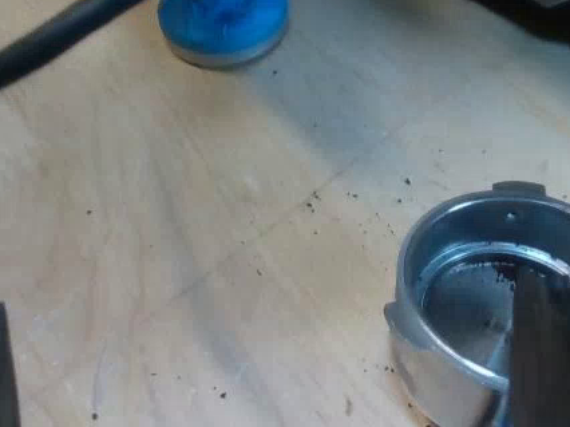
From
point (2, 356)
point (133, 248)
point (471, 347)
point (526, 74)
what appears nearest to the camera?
point (2, 356)

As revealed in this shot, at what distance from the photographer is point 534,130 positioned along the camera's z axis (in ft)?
0.931

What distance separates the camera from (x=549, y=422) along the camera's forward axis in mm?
105

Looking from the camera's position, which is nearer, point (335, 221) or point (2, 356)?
point (2, 356)

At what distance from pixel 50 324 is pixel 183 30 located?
4.87 inches

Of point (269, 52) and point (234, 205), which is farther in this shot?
point (269, 52)

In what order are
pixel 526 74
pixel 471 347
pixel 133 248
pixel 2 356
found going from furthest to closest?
1. pixel 526 74
2. pixel 133 248
3. pixel 471 347
4. pixel 2 356

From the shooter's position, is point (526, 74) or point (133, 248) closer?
point (133, 248)

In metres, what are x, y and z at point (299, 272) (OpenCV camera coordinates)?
(0.004, 0.018, 0.251)

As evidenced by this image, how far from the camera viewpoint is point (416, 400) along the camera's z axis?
0.701ft

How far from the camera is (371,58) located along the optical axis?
31.0cm

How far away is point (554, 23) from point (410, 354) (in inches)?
6.88

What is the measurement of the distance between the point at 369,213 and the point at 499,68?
0.272 ft

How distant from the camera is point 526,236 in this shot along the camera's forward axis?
0.224 m

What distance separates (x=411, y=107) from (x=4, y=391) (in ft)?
0.711

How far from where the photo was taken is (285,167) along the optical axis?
10.94 inches

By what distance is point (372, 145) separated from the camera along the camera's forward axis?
0.283 m

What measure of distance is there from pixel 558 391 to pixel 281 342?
140 millimetres

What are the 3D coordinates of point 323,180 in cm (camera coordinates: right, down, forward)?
(1.3, -1.1, 27.4)

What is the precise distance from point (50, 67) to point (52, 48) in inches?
5.52

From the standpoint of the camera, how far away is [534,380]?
0.108m

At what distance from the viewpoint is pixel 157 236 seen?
26.2 cm

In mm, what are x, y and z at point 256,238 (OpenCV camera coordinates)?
(-9, 8, 260)
